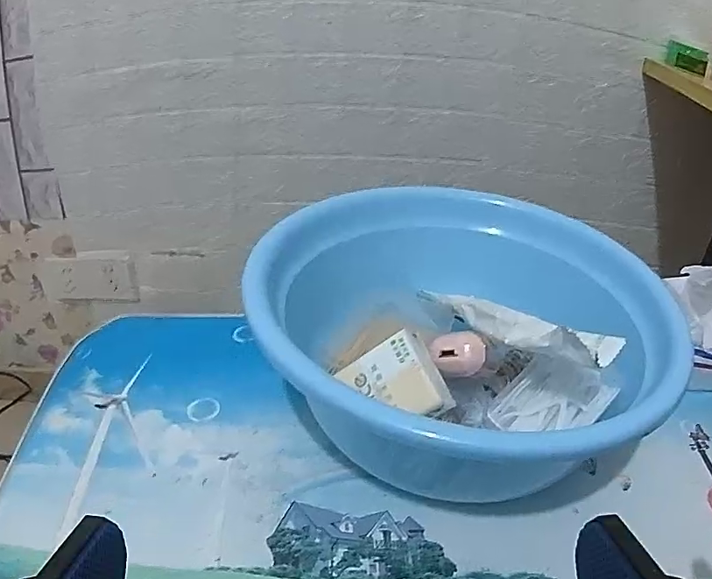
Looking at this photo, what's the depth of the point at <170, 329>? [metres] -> 0.40 metres from the camera.
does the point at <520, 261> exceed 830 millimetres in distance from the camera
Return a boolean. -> false
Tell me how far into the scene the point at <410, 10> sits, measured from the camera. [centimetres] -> The camera is 64 centimetres from the point at <410, 10>.
